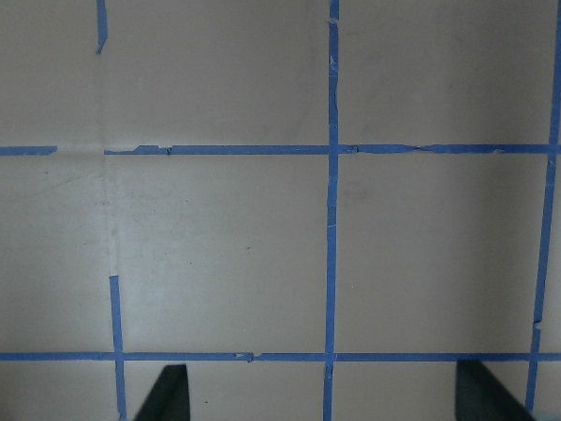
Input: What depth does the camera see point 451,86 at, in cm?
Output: Estimated at 46.8 cm.
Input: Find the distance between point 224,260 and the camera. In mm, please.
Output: That's 503 mm.
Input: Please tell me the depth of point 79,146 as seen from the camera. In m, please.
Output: About 0.486 m.
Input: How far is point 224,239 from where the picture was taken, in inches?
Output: Roughly 19.7 in from the viewpoint.
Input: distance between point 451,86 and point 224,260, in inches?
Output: ~12.4 in
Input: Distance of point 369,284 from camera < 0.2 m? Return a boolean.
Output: False
